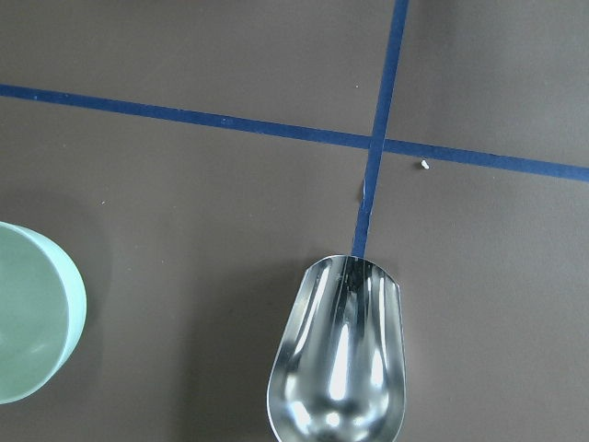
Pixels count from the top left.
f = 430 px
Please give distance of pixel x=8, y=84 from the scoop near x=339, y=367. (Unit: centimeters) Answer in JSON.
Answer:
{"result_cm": 36.1}
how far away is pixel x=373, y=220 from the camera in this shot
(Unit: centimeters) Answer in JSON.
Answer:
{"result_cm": 33.4}
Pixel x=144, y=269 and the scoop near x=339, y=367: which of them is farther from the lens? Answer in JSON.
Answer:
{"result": "pixel x=144, y=269"}
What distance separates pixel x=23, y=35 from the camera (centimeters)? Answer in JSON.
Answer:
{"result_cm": 36.1}
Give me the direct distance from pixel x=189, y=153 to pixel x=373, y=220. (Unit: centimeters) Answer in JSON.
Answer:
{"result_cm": 15.9}
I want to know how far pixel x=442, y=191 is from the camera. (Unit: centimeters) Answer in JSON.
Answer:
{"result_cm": 32.8}
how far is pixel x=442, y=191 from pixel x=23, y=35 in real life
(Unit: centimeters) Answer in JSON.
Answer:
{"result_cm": 37.2}
